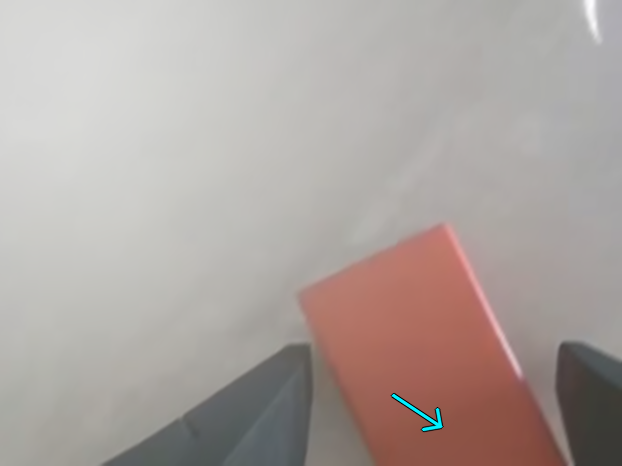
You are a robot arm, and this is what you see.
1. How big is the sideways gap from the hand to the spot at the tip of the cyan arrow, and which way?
I'd say 0.3 cm to the left.
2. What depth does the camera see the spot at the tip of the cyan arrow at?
9.5 cm.
